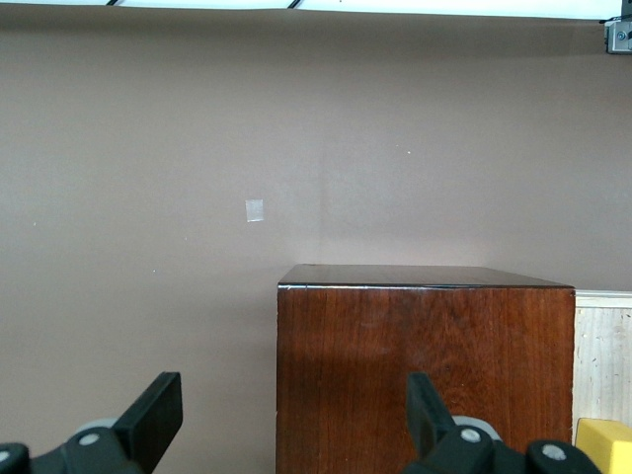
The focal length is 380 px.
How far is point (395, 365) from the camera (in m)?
0.326
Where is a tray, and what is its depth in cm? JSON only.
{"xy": [601, 356], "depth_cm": 41.9}
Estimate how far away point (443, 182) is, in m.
0.534
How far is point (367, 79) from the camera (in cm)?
53.2
